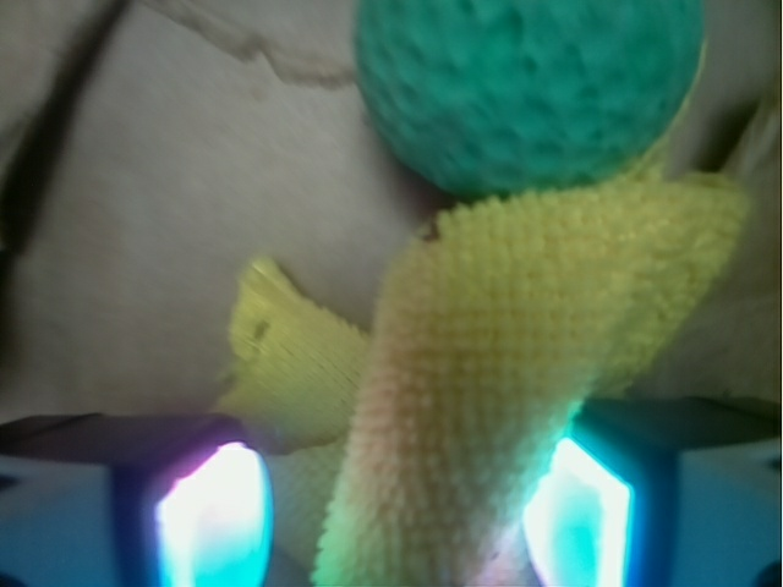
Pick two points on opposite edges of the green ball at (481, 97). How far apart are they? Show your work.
Actual span ≈ 3.7 cm
Edge pixels: (363, 97), (684, 97)
Span in the image = 684 - 363 = 321 px
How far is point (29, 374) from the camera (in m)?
0.07
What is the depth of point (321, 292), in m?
0.07
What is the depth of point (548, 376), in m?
0.06
